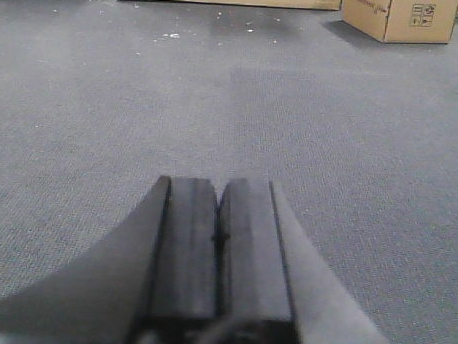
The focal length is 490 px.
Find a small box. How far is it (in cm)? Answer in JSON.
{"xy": [394, 4], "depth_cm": 73.4}
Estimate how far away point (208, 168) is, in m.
0.40
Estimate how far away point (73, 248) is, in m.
0.30
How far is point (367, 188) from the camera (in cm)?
38.0
